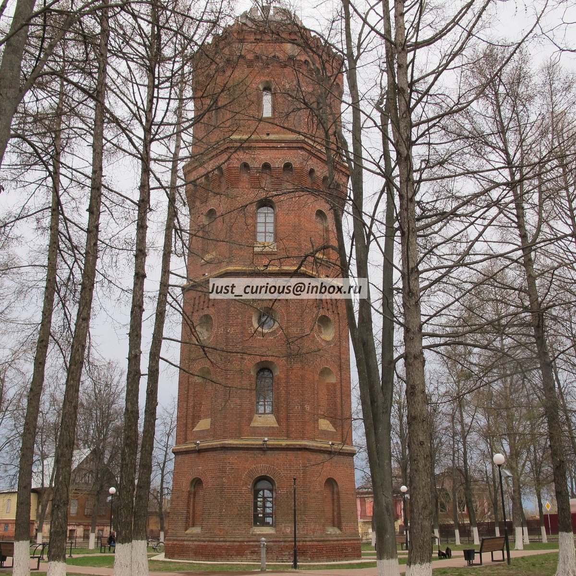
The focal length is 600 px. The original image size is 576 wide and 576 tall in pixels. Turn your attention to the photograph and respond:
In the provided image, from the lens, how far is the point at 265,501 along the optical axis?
684 inches

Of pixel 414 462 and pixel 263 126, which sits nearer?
pixel 414 462

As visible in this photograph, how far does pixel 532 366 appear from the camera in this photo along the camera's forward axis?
11352mm

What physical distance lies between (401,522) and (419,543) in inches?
2097

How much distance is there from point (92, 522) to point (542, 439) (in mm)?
23547

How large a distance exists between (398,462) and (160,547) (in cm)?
1390

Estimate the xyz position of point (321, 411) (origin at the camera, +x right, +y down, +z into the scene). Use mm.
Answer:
(1065, 3875, 18844)

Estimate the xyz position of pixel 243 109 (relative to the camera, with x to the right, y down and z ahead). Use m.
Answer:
(-0.89, -3.54, 11.85)

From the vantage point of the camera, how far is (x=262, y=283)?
60.4ft

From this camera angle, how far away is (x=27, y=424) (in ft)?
38.7

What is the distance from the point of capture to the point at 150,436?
11.8 metres

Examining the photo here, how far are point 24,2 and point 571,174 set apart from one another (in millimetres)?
10059

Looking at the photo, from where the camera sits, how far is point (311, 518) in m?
17.0

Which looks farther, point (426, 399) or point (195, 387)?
point (195, 387)

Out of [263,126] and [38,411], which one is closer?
[38,411]

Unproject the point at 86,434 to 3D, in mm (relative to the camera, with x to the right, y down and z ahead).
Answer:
(-11824, 8582, 35156)

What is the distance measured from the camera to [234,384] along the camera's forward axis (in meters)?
18.1

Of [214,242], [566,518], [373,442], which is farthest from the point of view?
[214,242]

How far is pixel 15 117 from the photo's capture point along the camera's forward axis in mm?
9055

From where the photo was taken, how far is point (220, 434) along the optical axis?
1762 centimetres

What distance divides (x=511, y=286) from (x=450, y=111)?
5211 mm

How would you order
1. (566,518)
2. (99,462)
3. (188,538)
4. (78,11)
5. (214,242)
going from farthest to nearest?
(99,462) → (214,242) → (188,538) → (566,518) → (78,11)

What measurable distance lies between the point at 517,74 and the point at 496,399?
15134mm
